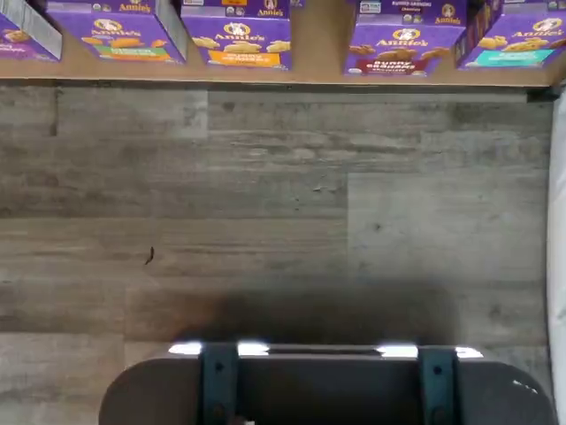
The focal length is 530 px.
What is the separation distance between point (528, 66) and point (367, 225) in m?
0.363

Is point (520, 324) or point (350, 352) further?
point (520, 324)

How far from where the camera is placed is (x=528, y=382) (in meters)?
0.561

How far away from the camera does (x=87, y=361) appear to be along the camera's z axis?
0.924 meters

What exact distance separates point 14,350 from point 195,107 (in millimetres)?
523

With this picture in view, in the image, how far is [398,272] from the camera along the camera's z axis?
36.50 inches

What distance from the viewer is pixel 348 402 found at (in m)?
0.576

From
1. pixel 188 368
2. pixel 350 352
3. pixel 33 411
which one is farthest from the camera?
pixel 33 411

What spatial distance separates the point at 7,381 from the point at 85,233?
285 mm

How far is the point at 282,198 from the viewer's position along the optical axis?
3.062ft

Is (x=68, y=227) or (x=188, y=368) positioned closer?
(x=188, y=368)

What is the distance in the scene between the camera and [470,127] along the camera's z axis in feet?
3.064

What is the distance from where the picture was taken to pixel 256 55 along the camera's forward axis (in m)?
0.796

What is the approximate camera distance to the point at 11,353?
3.037 ft

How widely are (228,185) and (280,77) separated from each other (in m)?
0.205

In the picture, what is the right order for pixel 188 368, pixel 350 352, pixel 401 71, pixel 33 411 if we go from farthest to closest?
pixel 33 411, pixel 401 71, pixel 350 352, pixel 188 368

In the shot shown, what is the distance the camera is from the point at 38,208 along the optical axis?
0.937 meters

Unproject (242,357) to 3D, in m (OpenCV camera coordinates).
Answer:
(-0.052, 0.146, 0.578)

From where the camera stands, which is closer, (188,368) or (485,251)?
(188,368)

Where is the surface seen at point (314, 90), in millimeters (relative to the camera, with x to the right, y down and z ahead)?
(42, -230, 937)

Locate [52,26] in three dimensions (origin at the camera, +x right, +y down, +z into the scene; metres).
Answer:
(-0.377, -0.310, 0.850)

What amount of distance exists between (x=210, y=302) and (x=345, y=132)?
1.243ft

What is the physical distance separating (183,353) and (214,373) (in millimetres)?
46
